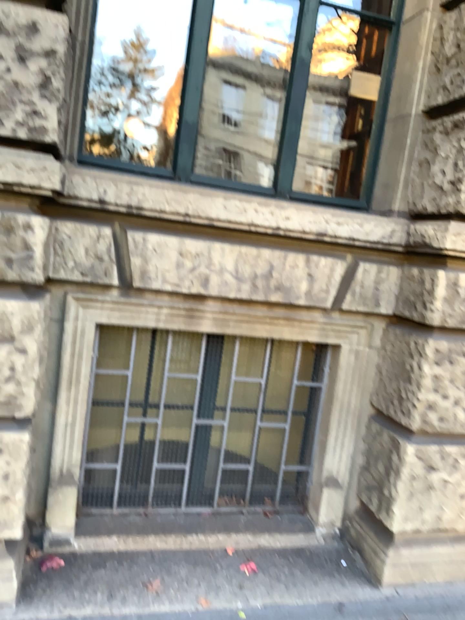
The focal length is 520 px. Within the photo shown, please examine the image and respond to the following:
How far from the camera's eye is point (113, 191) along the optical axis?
7.11ft

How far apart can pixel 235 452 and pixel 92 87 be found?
1.96 meters

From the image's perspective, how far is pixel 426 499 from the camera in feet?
8.23

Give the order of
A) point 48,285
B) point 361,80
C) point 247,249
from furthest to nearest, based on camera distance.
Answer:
point 361,80 > point 247,249 > point 48,285

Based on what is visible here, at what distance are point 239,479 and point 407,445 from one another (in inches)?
35.7

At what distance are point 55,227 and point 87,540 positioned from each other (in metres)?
1.47

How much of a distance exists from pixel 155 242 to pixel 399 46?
1653mm

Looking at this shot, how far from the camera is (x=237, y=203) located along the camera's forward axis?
234 cm

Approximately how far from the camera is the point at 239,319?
99.6 inches

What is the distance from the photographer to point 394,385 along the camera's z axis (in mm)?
2613

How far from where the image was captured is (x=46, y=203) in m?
2.15

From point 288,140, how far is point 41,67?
1.33m

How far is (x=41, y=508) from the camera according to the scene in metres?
2.42

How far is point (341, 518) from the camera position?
2.86m

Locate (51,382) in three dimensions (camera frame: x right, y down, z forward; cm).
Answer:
(-81, 35, 232)

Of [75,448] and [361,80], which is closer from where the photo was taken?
[75,448]

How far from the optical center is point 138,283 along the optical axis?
7.62ft

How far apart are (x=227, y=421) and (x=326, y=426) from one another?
0.53m

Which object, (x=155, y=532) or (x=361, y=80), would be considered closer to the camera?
(x=155, y=532)

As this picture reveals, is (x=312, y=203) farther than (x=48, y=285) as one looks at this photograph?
Yes

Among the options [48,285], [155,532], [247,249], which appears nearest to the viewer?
[48,285]

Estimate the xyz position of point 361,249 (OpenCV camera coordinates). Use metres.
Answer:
(0.65, -0.27, 2.60)

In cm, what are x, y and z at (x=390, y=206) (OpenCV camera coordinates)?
(82, -50, 268)
